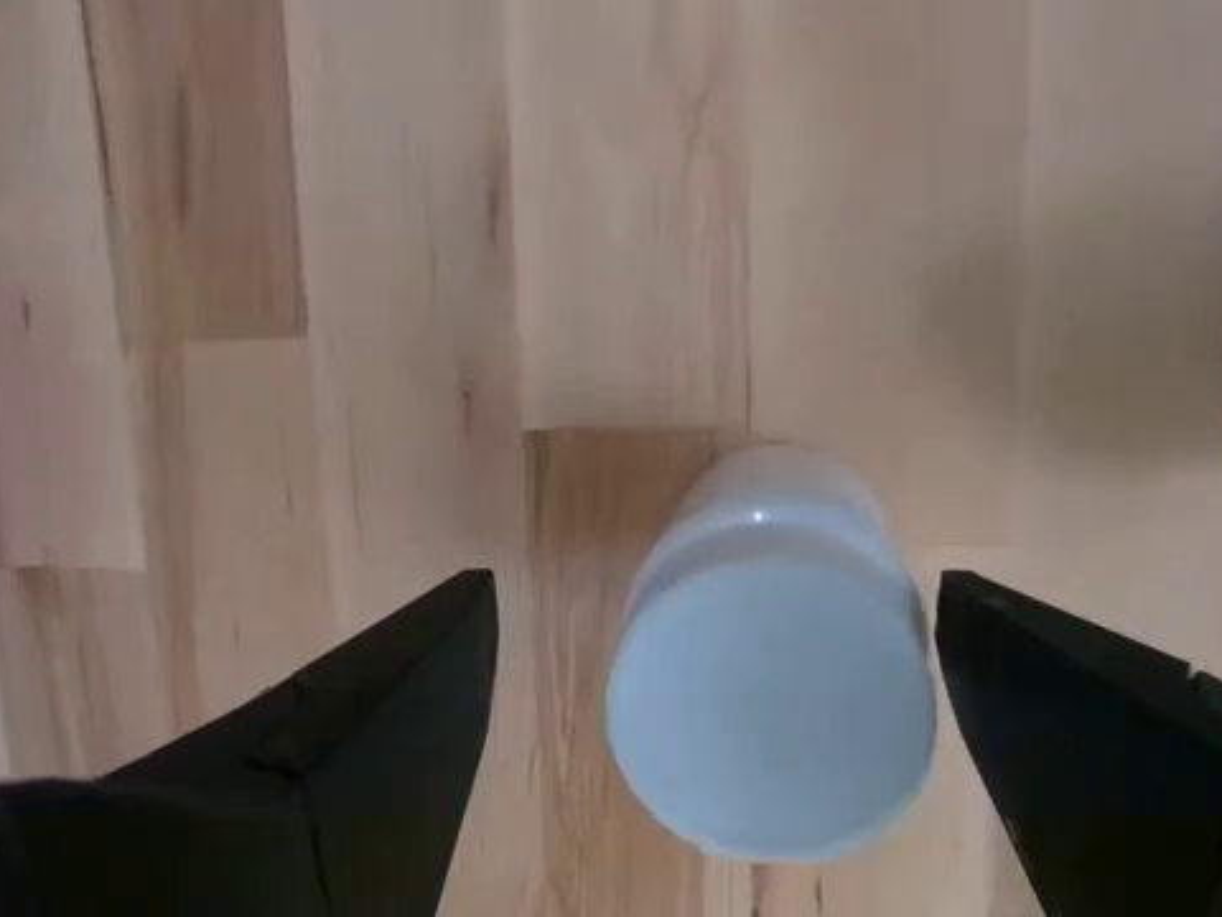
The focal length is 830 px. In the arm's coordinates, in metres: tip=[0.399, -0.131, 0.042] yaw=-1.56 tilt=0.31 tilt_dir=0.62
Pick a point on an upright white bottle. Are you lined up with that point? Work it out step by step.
Upright white bottle: pixel (770, 666)
Going straight down, the gripper lands at: (731, 600)
Error right in the image: about 0.006 m
Error up in the image: about -0.001 m
Image right, in the arm's axes = (cos(yaw), sin(yaw)) = (cos(-1.56), sin(-1.56)) = (0.011, -1.000)
Image up, in the arm's axes = (-sin(yaw), cos(yaw)) = (1.000, 0.011)
Move = error right * image right + error up * image up = 0.006 * (0.011, -1.000) + (-0.001) * (1.000, 0.011) = (-0.001, -0.006) m
Target = tip + move = (0.399, -0.131) + (-0.001, -0.006) = (0.398, -0.137) m
Length of the move = sqrt((-0.001)^2 + (-0.006)^2) = 0.006 m
Lined up (within 0.02 m)? 0.006 < 0.02, so yes
